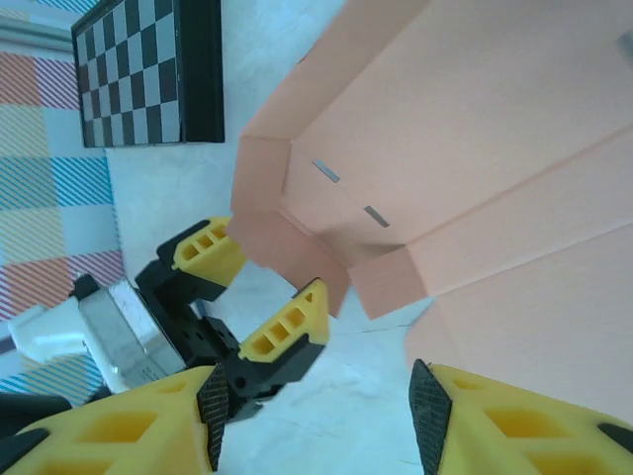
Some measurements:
**Viewed in portrait after an anticlockwise quarter-turn, does the checkerboard at (148, 54) lie toward the top or bottom?**
bottom

**Does the box at (440, 153) appear somewhere other than right of the photo's centre?**
no

**If the checkerboard at (148, 54) were shoved to the right across the picture, would it head toward the middle or the edge?**
the middle

